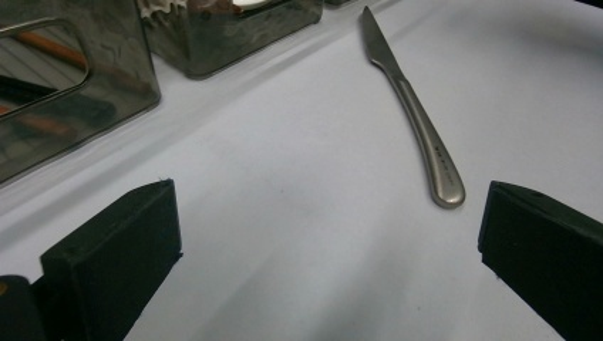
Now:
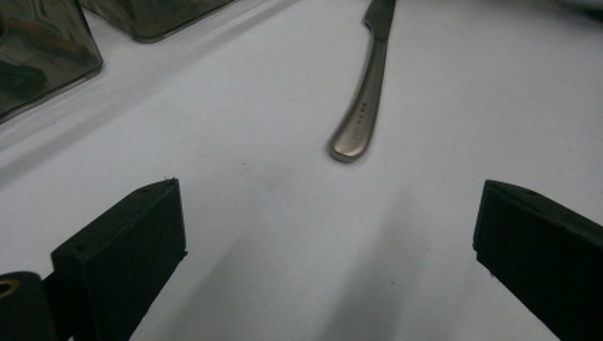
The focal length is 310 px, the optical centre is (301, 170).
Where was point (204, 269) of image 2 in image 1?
[246, 286]
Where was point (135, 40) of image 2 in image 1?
[188, 77]
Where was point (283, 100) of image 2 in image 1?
[318, 133]
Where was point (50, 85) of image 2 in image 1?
[118, 117]
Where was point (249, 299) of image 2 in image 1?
[287, 316]
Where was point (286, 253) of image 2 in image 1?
[320, 275]
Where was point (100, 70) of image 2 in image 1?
[158, 103]
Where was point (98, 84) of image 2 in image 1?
[157, 116]
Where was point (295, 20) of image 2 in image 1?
[328, 60]
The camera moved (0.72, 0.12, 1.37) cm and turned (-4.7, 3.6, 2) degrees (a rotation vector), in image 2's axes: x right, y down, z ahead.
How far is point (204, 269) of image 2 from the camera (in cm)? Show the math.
Match in image 1: (246, 286)
Lens distortion: small
Without the rotation = (246, 286) rotated by (4.7, -3.6, -2) degrees = (231, 261)
Parallax in x = 231 - 204 = 27 px
Pixels from centre = 231 - 301 = -70 px
Depth = (focal length * move right - pixels from centre * move ahead) / parallax = (310 * 0.72 - (-70) * 1.37) / 27 = (223.2 - (-95.9)) / 27 = 319.1 / 27 = 11.8 cm
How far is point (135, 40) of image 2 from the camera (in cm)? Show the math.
Match in image 1: (188, 77)
Lens distortion: small
Without the rotation = (188, 77) rotated by (4.7, -3.6, -2) degrees = (158, 50)
Parallax in x = 158 - 135 = 23 px
Pixels from centre = 158 - 301 = -143 px
Depth = (focal length * move right - pixels from centre * move ahead) / parallax = (310 * 0.72 - (-143) * 1.37) / 23 = (223.2 - (-195.91)) / 23 = 419.11 / 23 = 18.2 cm
